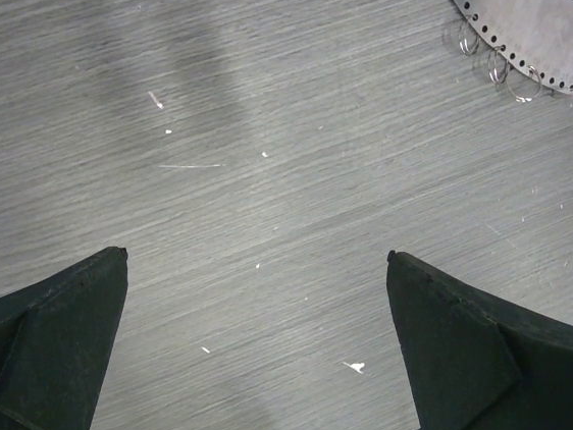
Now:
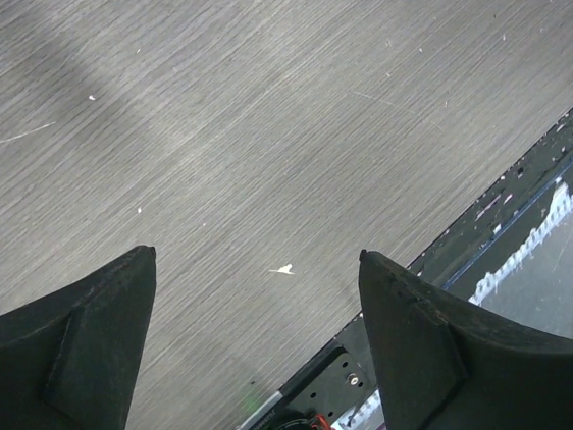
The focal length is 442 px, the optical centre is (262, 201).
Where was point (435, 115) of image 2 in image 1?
[552, 271]
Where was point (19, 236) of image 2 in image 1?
[150, 252]
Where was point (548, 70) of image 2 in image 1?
out of view
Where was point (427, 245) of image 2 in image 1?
hidden
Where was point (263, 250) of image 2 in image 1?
[346, 341]
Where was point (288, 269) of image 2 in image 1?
[359, 367]
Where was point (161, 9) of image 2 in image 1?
[354, 99]
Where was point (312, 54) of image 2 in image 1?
[464, 179]
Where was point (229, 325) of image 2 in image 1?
[285, 401]
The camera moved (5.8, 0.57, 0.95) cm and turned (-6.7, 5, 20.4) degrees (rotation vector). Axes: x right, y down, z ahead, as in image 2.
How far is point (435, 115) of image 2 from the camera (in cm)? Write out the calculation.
In image 1: (552, 271)
Lens distortion: small
With the camera's turn undone = (552, 271) rotated by (6.7, -5, -20.4) degrees = (498, 124)
Parallax in x = 498 - 435 = 63 px
Pixels from centre = 498 - 262 = 236 px
Depth = (focal length * move right - pixels from centre * move ahead) / parallax = (442 * 5.8 - 236 * 0.95) / 63 = (2563.6 - 224.2) / 63 = 2339.4 / 63 = 37.1 cm
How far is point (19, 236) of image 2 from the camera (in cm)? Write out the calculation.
In image 1: (150, 252)
Lens distortion: small
With the camera's turn undone = (150, 252) rotated by (6.7, -5, -20.4) degrees = (127, 245)
Parallax in x = 127 - 19 = 108 px
Pixels from centre = 127 - 262 = -135 px
Depth = (focal length * move right - pixels from centre * move ahead) / parallax = (442 * 5.8 - (-135) * 0.95) / 108 = (2563.6 - (-128.25)) / 108 = 2691.85 / 108 = 24.9 cm
